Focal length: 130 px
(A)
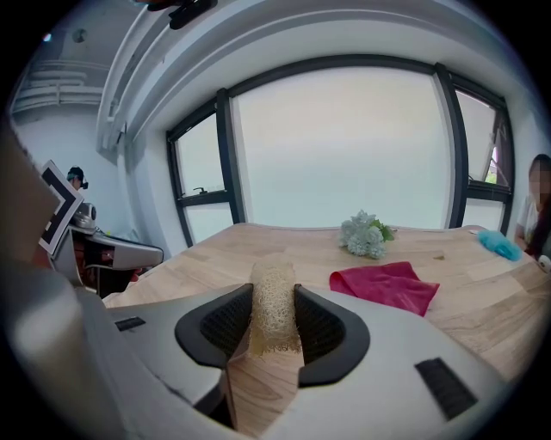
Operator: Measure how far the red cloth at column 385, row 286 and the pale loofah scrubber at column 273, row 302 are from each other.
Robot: ~22 centimetres
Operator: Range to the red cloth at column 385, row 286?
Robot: ~17 centimetres
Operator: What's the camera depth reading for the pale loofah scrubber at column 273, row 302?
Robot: ~9 centimetres
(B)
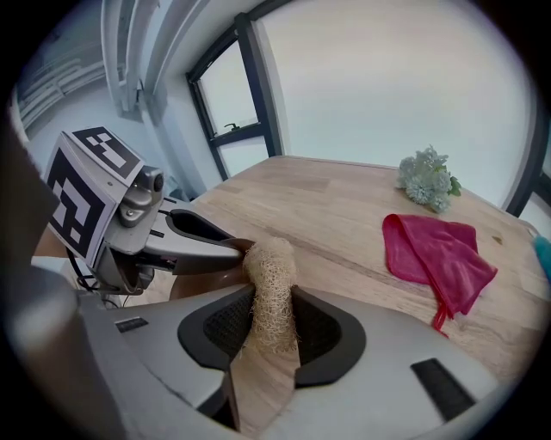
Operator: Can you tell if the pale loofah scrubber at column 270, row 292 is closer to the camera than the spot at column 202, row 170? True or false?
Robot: True
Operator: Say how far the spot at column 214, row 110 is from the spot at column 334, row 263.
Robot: ~160 centimetres
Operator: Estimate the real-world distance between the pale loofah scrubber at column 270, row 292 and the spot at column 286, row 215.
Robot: ~16 centimetres
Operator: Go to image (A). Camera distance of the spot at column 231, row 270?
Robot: ~31 centimetres
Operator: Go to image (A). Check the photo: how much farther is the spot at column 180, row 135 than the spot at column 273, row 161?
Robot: ~19 centimetres
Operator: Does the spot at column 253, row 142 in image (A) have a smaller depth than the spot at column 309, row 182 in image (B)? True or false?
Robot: False
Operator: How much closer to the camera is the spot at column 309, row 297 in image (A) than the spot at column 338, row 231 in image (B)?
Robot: 11 centimetres
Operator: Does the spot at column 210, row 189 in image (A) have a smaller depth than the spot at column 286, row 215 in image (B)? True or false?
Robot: False
